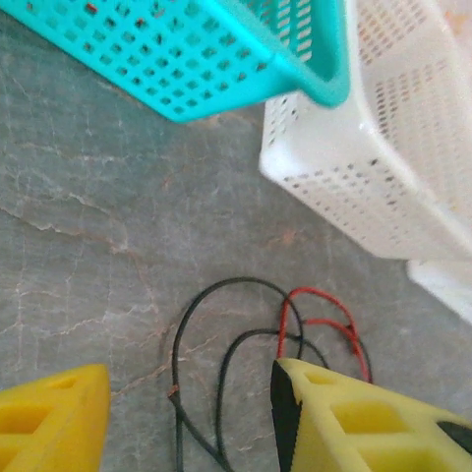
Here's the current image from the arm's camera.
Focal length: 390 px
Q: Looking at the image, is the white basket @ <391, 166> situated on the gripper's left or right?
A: Right.
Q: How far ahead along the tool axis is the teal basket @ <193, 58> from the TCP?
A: Roughly 14.1 cm.
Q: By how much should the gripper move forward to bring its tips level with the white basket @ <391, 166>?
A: Roughly 15.1 cm.
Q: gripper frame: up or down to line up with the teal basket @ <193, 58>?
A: Up.
